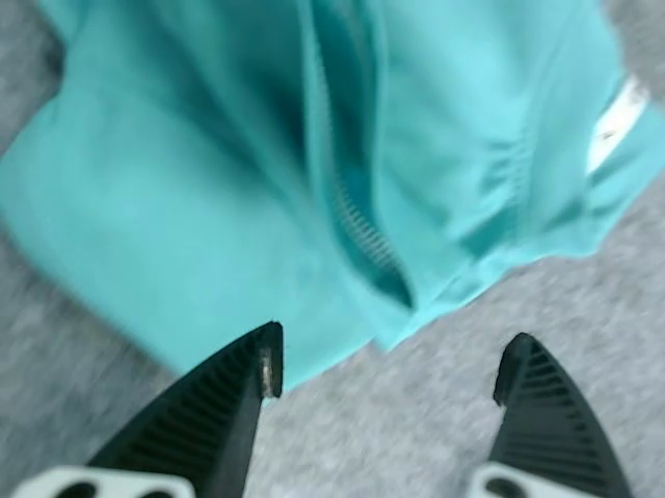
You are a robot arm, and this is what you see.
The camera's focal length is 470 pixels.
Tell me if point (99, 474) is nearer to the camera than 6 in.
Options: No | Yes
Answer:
Yes
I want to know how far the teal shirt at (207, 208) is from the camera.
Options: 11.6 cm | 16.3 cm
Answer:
16.3 cm
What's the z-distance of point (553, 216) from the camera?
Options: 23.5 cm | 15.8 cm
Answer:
15.8 cm
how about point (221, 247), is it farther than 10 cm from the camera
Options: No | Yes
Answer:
Yes
